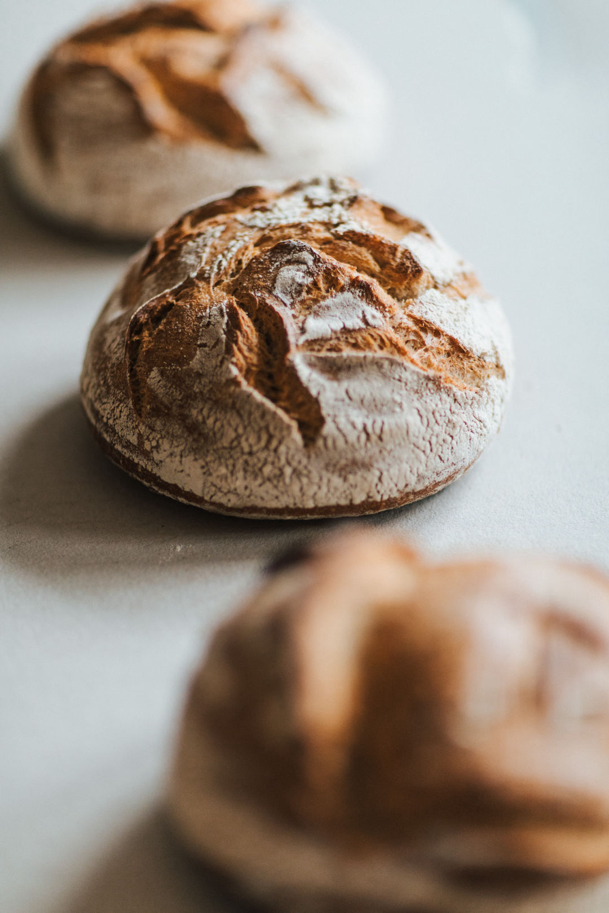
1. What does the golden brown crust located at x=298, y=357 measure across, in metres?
I'd put it at 0.195 metres.
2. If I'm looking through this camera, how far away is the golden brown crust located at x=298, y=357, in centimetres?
Looks like 57.3 centimetres.
